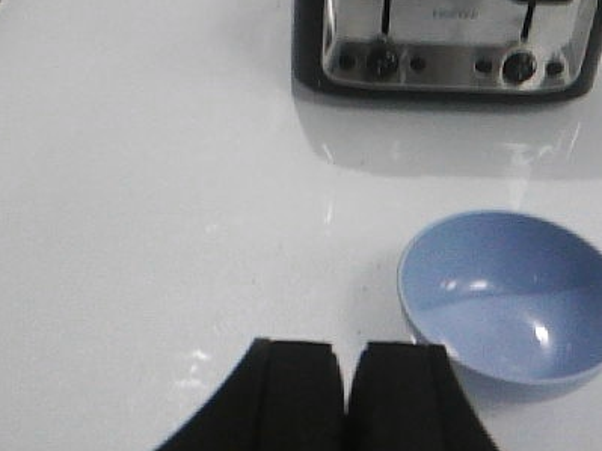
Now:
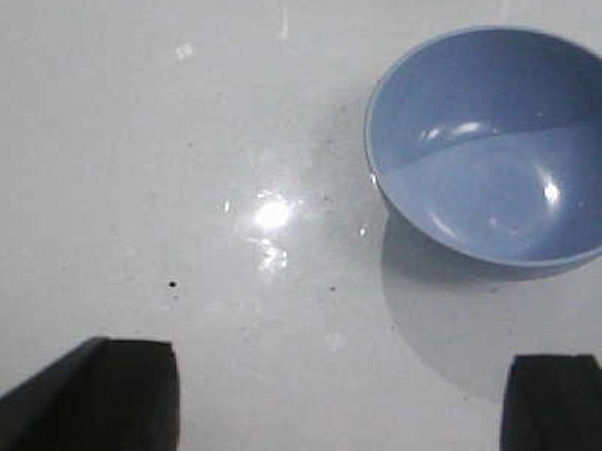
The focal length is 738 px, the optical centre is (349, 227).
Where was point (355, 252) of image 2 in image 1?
hidden
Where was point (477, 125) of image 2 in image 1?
[486, 285]
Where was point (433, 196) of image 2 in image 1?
[447, 338]
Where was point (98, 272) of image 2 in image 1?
[169, 370]
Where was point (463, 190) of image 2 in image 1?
[472, 336]
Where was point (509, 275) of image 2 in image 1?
[505, 394]
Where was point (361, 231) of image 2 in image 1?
hidden
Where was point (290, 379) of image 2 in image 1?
out of view
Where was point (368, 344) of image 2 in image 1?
hidden
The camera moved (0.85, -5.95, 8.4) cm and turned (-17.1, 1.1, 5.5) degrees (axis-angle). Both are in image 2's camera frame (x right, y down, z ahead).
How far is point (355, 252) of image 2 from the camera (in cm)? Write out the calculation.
In image 1: hidden, so can't triangulate
Estimated depth: about 37.0 cm
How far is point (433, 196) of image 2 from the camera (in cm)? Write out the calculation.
In image 1: (447, 338)
Lens distortion: small
Corrected for the turn = (447, 338) rotated by (17.1, -1.1, -5.5) degrees = (432, 107)
Parallax in y = 107 - 196 = -89 px
Pixels from centre = 107 - 227 = -120 px
Depth = (focal length * move down - pixels from centre * move ahead) / parallax = (738 * (-5.95) - (-120) * 8.4) / (-89) = (-4391.1 - (-1008)) / (-89) = -3383.1 / (-89) = 38.0 cm
